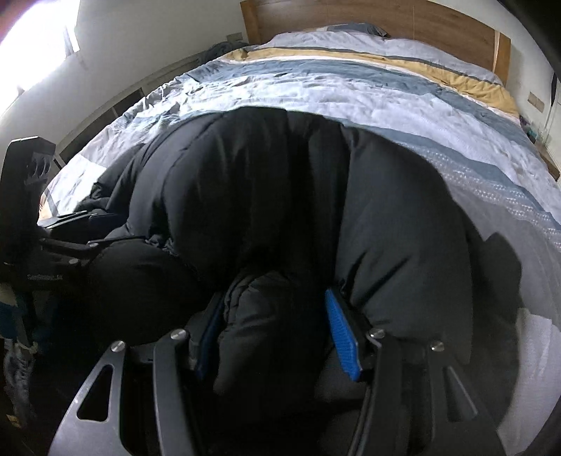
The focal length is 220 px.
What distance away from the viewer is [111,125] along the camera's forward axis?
57.4 cm

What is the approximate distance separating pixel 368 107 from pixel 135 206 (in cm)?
45.7

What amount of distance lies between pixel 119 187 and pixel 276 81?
0.560 m

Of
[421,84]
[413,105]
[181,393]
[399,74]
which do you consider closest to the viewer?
[181,393]

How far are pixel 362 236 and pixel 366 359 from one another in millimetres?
69

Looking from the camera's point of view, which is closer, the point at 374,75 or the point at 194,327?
the point at 194,327

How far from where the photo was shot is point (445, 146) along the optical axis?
270 mm

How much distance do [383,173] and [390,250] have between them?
0.048 metres

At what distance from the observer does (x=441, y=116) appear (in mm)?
337

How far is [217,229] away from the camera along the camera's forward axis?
0.416ft

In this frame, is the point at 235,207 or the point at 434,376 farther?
the point at 235,207

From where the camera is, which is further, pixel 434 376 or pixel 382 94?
pixel 382 94

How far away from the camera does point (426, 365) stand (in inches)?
2.02

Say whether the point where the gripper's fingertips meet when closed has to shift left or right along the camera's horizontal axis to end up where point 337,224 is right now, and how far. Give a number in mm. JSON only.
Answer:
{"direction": "right", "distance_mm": 34}

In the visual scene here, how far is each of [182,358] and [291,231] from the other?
0.093 metres

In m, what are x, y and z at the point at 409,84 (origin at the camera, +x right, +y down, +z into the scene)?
(0.432, -0.500, 0.474)

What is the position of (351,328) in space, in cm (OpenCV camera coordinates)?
(3.0, 3.7, 7.8)

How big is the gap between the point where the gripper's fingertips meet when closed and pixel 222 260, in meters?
0.041

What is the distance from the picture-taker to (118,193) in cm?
18.5

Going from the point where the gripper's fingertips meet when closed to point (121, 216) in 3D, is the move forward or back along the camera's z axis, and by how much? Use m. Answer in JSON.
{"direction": "forward", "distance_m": 0.058}

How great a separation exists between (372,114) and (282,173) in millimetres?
354

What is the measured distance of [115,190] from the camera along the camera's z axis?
18.6 cm

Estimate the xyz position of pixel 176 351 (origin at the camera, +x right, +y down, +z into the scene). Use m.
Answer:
(-0.035, 0.040, 0.061)

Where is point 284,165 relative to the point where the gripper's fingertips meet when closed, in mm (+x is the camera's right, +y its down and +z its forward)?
(3, -81, 1)

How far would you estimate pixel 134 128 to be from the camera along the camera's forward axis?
20.62 inches

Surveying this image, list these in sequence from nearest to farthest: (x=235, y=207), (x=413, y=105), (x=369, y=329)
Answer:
(x=369, y=329), (x=235, y=207), (x=413, y=105)

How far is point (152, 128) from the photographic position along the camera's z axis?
475 millimetres
